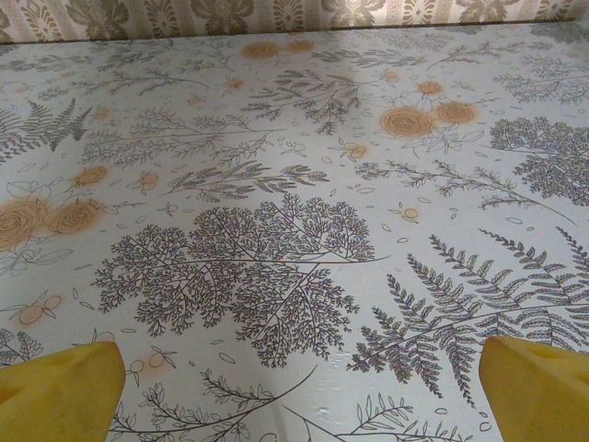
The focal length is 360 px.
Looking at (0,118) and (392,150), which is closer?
(392,150)

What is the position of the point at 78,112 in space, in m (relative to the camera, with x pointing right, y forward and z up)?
(-0.191, 0.310, 0.094)

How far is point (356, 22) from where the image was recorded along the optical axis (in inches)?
15.71

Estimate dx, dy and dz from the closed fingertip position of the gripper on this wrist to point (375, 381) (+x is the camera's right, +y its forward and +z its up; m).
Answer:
(0.033, 0.063, -0.035)

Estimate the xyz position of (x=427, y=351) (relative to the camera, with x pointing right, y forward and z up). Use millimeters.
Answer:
(59, 163, -60)

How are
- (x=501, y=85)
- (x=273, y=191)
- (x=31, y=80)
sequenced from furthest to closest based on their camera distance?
(x=31, y=80), (x=501, y=85), (x=273, y=191)

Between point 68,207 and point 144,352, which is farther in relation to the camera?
point 68,207

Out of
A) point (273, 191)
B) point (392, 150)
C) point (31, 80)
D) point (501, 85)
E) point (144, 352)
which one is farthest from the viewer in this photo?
point (31, 80)

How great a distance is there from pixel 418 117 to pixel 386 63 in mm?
88

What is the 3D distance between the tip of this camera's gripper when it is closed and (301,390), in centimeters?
7.3

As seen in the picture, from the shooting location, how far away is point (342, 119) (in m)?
0.282

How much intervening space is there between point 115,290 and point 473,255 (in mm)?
195

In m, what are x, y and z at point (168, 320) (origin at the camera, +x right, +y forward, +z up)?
(-0.065, 0.180, -0.050)

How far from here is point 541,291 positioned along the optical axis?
17.9 centimetres

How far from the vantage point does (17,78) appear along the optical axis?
357mm

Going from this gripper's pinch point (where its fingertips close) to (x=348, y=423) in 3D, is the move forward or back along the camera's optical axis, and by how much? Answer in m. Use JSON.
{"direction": "forward", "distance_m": 0.053}

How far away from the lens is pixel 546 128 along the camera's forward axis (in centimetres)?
26.1

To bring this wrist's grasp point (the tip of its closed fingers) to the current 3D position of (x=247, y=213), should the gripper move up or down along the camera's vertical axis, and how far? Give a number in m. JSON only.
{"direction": "up", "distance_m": 0.040}

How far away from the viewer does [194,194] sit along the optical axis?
0.778 feet

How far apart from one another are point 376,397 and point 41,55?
0.469 metres

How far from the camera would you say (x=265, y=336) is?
17.2cm

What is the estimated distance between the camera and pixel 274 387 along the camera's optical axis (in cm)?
15.7

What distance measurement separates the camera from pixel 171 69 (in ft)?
1.153

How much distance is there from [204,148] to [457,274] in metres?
0.192

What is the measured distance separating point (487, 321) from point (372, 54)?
0.276 m

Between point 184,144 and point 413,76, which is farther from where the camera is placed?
point 413,76
